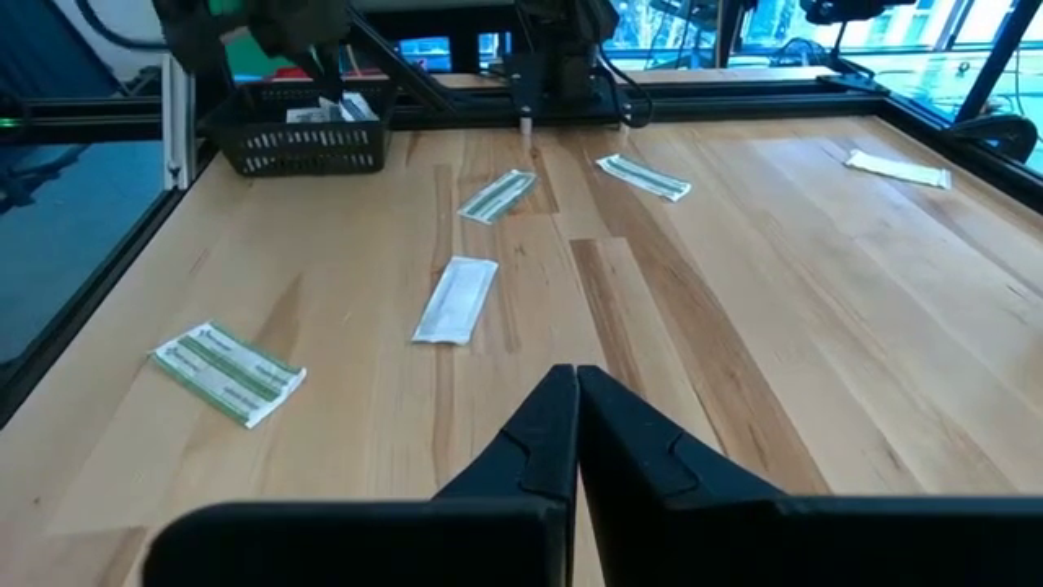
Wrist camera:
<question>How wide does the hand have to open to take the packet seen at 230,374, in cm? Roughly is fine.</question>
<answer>I'd estimate 4 centimeters.</answer>
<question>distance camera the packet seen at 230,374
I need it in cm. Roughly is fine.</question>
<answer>It's 29 centimeters away.</answer>
